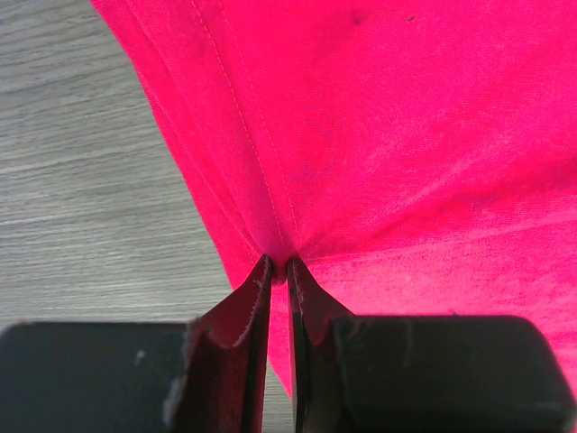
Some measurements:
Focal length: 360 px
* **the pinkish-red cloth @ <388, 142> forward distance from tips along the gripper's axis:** 1.7 cm
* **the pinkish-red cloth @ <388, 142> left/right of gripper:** right
